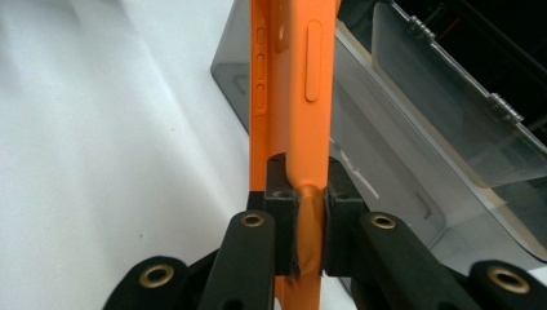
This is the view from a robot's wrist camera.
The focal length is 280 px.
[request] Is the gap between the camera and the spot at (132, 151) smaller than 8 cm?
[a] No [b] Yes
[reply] a
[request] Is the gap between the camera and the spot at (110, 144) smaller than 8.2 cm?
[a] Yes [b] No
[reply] b
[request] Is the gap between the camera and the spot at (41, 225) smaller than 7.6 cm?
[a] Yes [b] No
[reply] b
